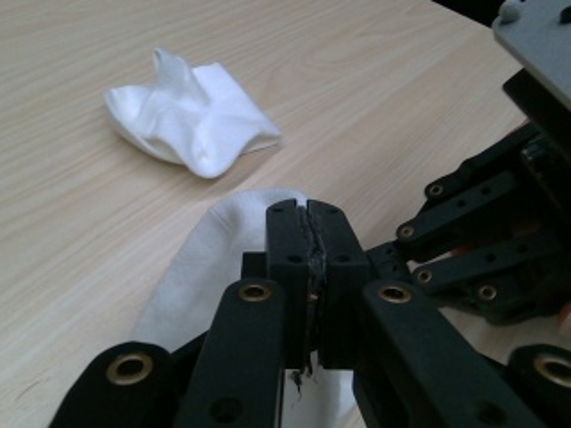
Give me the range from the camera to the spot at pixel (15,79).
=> 249 millimetres.
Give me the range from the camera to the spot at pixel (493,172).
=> 165 millimetres.
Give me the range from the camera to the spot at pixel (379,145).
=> 267 millimetres.
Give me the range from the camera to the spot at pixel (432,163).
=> 265 millimetres.
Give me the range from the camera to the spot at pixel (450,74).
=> 344 millimetres.
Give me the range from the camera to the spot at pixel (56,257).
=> 178 millimetres.
